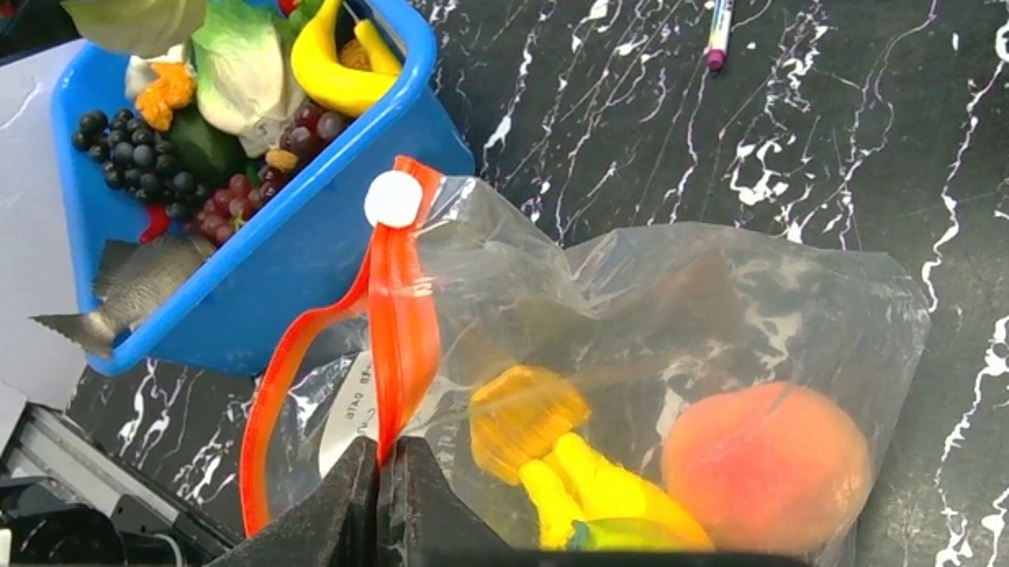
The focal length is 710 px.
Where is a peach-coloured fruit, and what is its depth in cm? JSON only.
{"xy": [765, 451], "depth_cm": 31.8}
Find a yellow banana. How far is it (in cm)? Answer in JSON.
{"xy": [346, 90], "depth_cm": 50.4}
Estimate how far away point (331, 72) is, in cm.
51.6
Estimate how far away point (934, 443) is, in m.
0.31
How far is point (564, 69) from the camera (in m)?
0.50
